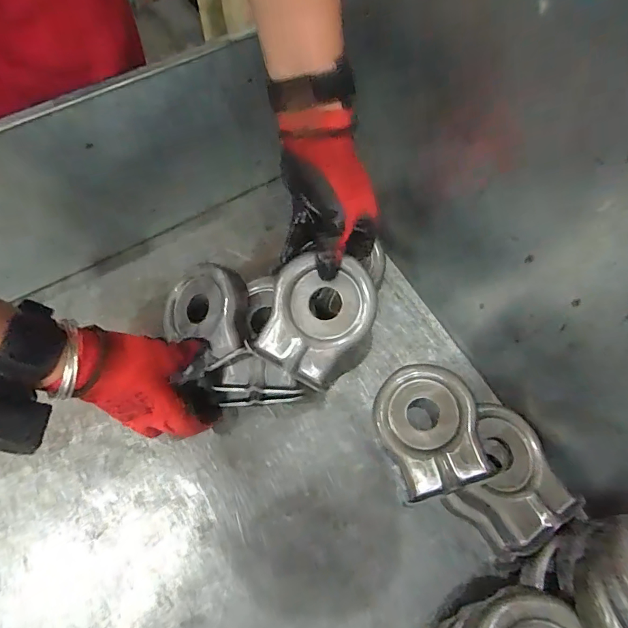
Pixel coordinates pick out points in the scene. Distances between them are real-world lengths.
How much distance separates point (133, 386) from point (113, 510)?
150 millimetres

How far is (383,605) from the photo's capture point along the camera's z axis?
370 mm

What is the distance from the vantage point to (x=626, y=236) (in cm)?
23.1

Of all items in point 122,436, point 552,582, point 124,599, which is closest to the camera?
point 552,582

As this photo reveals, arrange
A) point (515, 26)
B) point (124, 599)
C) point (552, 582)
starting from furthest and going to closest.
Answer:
point (124, 599) > point (552, 582) > point (515, 26)

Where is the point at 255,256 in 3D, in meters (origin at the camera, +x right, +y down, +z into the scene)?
(-0.072, -0.070, 0.506)

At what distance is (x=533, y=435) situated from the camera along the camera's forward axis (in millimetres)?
401

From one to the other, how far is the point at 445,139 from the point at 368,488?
32.2 cm

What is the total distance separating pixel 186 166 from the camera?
444 millimetres

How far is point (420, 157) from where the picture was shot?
0.361 meters

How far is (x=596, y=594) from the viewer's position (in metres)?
0.277

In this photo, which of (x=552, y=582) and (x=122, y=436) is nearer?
(x=552, y=582)

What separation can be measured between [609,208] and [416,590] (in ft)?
1.144

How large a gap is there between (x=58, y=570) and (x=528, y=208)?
1.614ft

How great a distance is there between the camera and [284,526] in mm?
391

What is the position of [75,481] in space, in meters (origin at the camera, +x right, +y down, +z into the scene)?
(-0.233, 0.163, 0.404)

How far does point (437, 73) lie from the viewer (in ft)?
0.968

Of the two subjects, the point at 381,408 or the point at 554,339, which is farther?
the point at 381,408

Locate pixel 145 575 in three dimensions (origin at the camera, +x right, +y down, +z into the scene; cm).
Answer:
(-15.3, 23.7, 37.5)

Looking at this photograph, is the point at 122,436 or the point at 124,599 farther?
the point at 122,436

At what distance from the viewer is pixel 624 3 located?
182 mm

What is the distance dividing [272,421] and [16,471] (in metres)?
0.253

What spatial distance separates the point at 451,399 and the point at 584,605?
0.172m
